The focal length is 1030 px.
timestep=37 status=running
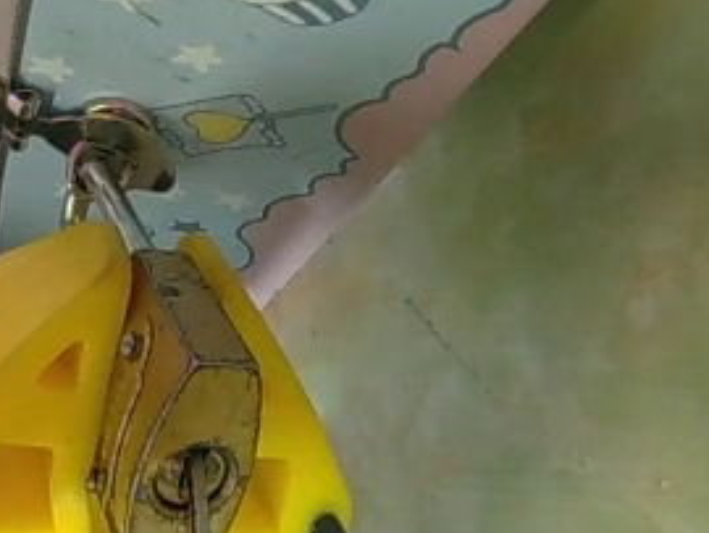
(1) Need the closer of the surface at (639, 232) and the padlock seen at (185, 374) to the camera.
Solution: Should be the padlock seen at (185, 374).
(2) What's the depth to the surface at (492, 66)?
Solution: Maybe 19.8 cm.
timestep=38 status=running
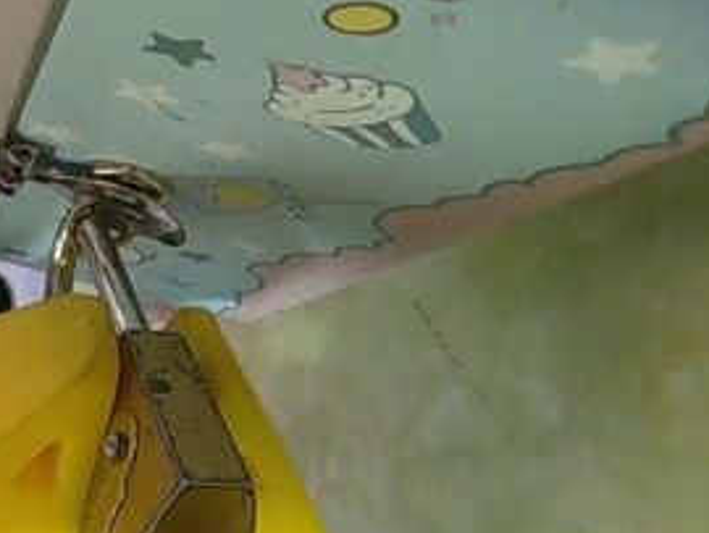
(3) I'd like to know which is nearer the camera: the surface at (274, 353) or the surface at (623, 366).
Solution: That's the surface at (623, 366).
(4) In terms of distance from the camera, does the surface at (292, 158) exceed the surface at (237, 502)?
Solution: yes
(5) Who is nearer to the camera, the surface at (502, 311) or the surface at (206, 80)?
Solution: The closer one is the surface at (206, 80).
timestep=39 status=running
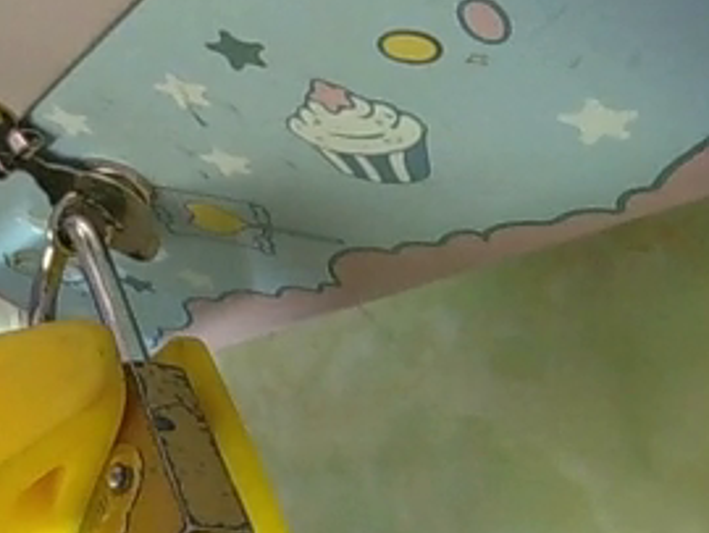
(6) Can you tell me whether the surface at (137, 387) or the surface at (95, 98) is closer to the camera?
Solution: Should be the surface at (137, 387).
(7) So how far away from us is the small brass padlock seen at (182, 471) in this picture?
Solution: 10.1 cm from the camera.
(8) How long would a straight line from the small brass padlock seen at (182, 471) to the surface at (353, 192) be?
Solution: About 5.4 cm apart.
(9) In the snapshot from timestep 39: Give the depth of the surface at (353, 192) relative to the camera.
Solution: 14.2 cm, roughly.
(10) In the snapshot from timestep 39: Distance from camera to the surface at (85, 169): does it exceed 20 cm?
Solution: no
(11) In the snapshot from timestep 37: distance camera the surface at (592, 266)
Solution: The camera is 17.1 cm from the surface at (592, 266).
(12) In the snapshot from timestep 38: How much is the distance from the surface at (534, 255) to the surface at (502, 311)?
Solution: 1.4 cm
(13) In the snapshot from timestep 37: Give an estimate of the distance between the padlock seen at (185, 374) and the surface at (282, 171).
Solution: That's roughly 6.2 cm.
